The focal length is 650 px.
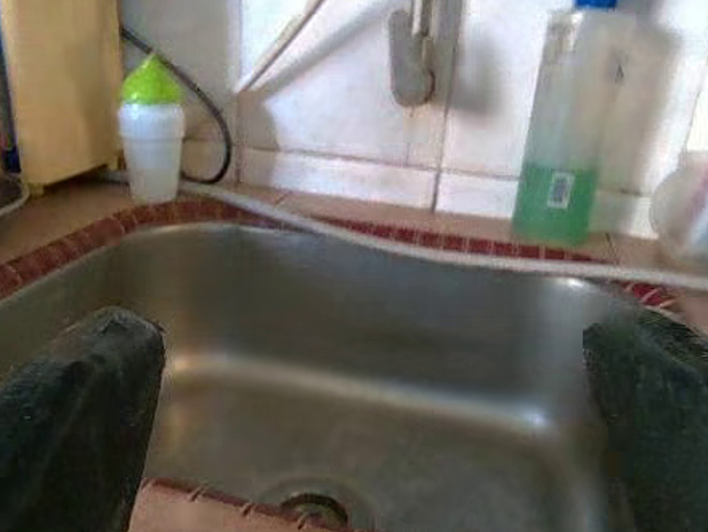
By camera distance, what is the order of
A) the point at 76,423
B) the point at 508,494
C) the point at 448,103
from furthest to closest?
the point at 448,103
the point at 508,494
the point at 76,423

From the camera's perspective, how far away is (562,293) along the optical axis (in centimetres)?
48.4

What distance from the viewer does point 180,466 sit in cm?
47.5

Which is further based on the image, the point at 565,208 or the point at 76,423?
the point at 565,208

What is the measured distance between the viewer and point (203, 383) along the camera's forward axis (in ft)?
1.844

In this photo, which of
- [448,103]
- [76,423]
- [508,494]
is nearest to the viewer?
[76,423]

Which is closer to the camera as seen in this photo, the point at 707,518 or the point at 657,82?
the point at 707,518

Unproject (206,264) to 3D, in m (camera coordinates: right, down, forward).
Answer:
(-0.127, -0.001, 0.548)

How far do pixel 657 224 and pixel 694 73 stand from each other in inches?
4.79

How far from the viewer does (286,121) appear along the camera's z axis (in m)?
0.602

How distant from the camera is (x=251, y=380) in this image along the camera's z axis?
0.568 meters

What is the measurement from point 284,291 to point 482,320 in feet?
0.542

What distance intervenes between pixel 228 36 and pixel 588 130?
1.056 feet

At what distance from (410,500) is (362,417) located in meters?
0.096

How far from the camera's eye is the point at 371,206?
1.933ft

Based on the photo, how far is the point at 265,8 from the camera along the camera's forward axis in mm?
574

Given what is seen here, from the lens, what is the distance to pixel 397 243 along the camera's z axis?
0.516m

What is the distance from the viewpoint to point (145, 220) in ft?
1.733

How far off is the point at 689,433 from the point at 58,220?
49.2 centimetres

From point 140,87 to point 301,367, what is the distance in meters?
0.268

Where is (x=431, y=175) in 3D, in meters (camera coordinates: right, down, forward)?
(0.069, -0.080, 0.588)

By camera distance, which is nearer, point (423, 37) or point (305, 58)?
point (423, 37)

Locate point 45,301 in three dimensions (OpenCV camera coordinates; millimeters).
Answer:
(-208, 24, 425)
